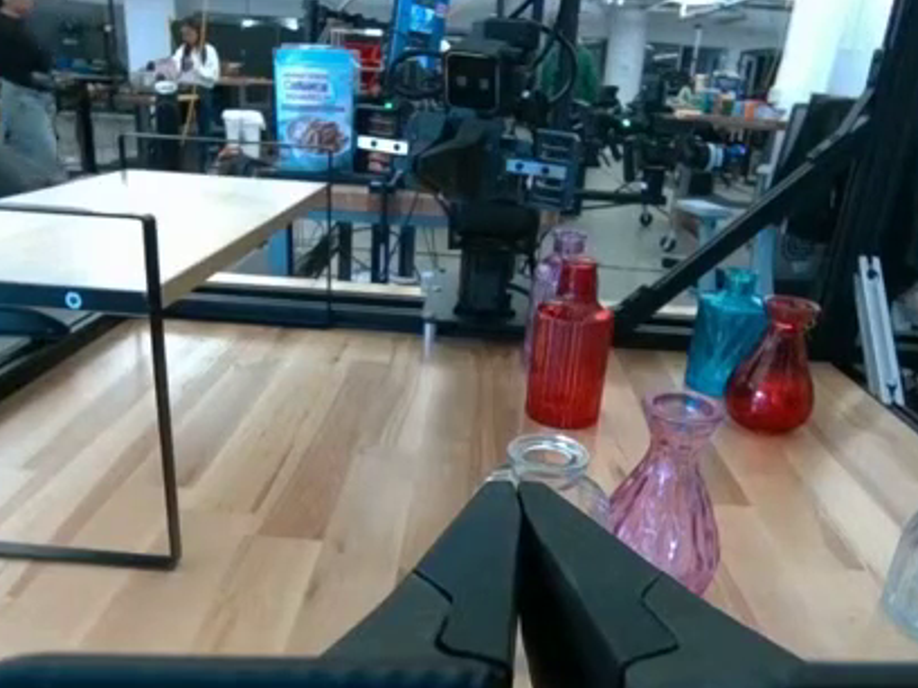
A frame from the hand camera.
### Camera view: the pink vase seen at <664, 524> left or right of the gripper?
right

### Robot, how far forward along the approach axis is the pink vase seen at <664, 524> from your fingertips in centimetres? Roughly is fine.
~21 cm

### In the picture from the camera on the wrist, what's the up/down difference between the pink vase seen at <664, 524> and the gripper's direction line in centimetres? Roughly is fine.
down: 12 cm

